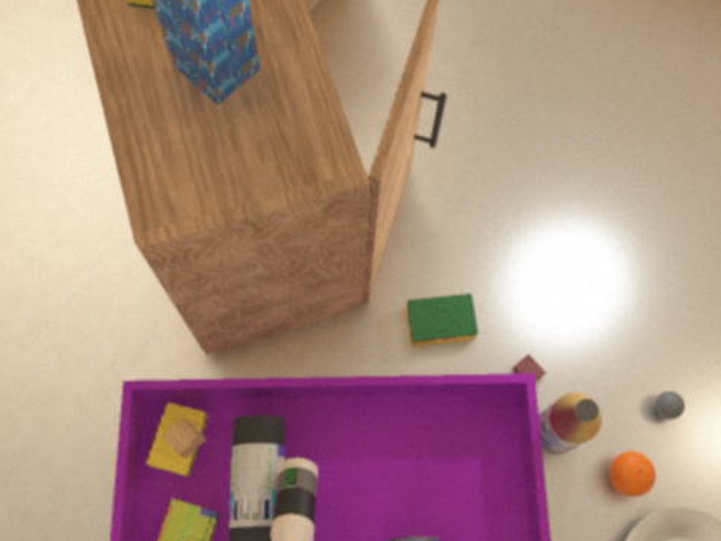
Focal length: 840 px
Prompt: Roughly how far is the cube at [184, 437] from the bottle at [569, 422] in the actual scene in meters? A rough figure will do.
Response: Approx. 0.5m

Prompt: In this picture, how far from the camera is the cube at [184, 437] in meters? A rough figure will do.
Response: Approx. 1.2m

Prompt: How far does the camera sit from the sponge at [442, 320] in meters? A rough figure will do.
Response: Approx. 1.3m

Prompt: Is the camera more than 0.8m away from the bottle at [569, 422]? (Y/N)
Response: Y

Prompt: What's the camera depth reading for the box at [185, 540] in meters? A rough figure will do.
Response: Approx. 1.2m

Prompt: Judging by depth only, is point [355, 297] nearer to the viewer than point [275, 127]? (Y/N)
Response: N

